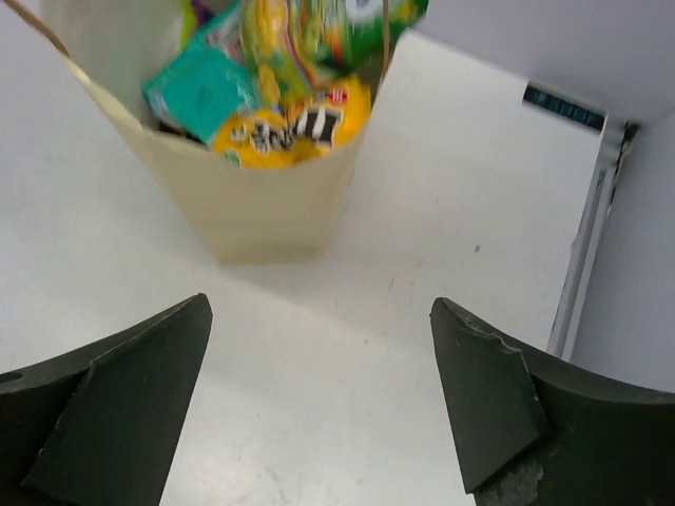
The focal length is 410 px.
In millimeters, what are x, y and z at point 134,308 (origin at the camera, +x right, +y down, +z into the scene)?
(-217, 52, 439)

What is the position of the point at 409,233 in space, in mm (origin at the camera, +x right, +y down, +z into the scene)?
(84, -30, 482)

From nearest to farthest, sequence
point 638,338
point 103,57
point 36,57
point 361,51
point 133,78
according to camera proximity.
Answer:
point 361,51 → point 103,57 → point 133,78 → point 638,338 → point 36,57

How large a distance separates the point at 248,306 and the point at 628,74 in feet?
1.73

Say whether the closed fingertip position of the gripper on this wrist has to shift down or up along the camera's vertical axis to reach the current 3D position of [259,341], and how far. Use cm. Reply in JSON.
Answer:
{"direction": "down", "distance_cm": 7.1}

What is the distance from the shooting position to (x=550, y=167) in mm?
518

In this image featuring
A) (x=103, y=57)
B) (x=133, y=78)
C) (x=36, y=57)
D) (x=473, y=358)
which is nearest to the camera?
(x=473, y=358)

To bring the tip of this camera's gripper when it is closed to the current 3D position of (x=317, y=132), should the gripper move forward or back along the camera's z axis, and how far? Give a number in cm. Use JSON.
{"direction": "forward", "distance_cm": 8.8}

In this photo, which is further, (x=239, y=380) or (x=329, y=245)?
(x=329, y=245)

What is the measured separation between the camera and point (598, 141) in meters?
0.54

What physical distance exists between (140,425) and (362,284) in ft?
1.23

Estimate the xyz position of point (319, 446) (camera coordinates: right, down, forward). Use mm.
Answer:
(-19, 191, 420)

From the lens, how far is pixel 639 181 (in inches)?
19.86

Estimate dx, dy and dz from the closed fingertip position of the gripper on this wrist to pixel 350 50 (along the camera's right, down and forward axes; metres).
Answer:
(0.014, -0.139, 0.091)

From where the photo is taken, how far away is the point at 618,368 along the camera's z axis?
0.41m

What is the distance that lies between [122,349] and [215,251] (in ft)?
1.03

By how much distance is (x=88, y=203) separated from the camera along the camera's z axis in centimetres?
46.2

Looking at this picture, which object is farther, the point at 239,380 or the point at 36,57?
the point at 36,57

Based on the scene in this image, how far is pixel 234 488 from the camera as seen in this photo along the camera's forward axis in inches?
15.96

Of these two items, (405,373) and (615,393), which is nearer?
(615,393)

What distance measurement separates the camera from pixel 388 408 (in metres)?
0.43

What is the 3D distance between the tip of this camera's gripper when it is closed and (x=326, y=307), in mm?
307

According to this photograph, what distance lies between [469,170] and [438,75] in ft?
0.45

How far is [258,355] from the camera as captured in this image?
0.44 metres

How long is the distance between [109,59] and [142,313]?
261mm

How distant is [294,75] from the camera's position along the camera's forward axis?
0.894 ft

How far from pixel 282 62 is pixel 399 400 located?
13.38 inches
